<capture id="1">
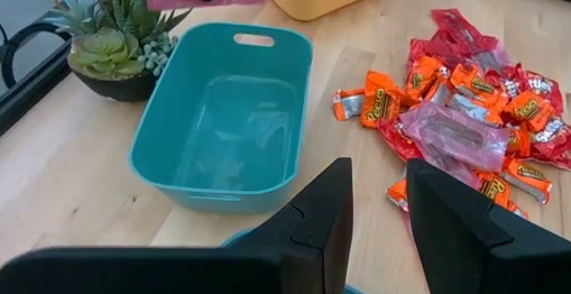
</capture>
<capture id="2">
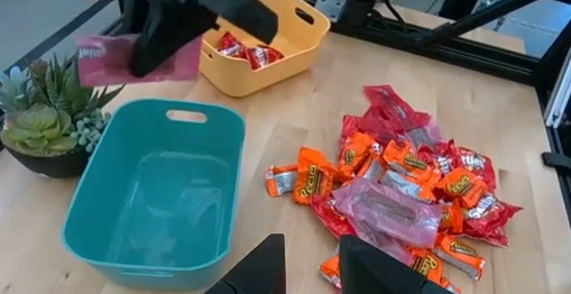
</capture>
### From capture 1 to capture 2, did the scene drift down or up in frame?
down

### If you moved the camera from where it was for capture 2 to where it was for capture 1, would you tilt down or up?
down

